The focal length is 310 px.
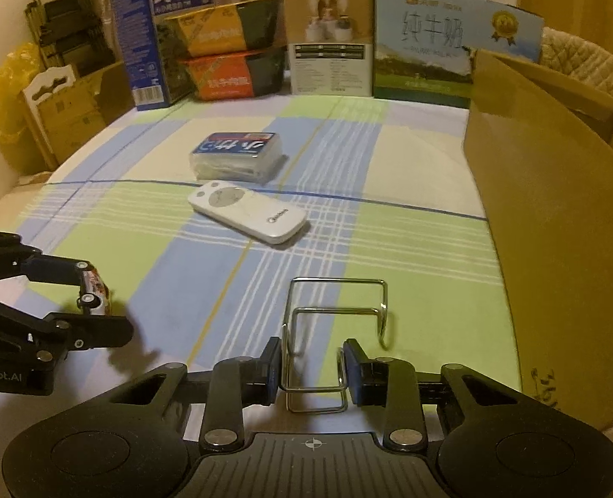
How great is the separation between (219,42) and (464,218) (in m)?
0.434

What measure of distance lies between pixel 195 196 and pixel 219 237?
0.057m

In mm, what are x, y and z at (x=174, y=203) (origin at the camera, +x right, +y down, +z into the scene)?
(-128, -45, 285)

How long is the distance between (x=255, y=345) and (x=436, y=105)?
0.453 m

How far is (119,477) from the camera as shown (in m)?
0.037

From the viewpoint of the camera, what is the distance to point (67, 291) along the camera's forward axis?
21.1cm

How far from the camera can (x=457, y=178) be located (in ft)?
0.947

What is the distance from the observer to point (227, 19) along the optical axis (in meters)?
0.369

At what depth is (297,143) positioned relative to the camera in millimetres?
352

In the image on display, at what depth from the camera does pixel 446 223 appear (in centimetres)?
24.2

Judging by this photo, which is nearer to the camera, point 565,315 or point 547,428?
point 547,428

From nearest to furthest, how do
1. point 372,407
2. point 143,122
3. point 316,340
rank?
point 372,407
point 316,340
point 143,122

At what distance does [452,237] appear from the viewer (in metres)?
0.229

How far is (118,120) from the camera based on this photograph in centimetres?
50.9

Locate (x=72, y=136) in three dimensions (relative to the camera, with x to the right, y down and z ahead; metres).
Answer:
(-0.937, -0.468, 0.952)

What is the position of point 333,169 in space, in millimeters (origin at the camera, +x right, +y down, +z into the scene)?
(26, -78, 305)

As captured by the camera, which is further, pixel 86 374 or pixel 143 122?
pixel 143 122

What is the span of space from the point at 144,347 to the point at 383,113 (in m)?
0.405

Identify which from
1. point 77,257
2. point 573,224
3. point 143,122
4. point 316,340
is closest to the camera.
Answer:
point 573,224

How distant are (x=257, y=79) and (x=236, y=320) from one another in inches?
16.56

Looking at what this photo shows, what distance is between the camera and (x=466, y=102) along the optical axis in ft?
1.389

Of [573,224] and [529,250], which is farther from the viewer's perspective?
[529,250]

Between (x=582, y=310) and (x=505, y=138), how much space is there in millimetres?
152
